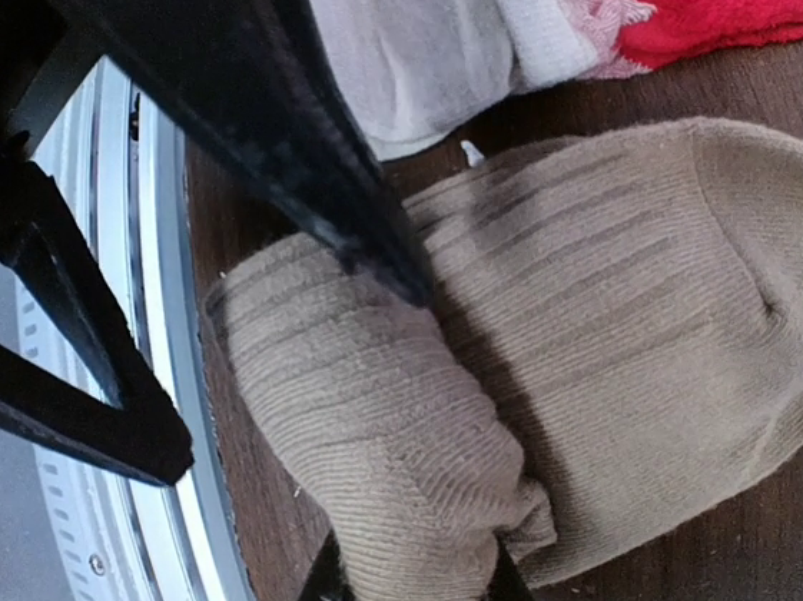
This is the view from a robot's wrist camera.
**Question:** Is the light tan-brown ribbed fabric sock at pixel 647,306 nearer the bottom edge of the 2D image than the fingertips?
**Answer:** no

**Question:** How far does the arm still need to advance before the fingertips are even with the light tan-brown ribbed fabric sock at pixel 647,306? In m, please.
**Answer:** 0.006 m

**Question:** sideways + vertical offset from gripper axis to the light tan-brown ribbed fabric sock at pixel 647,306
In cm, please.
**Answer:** right: 4.1 cm; up: 5.0 cm

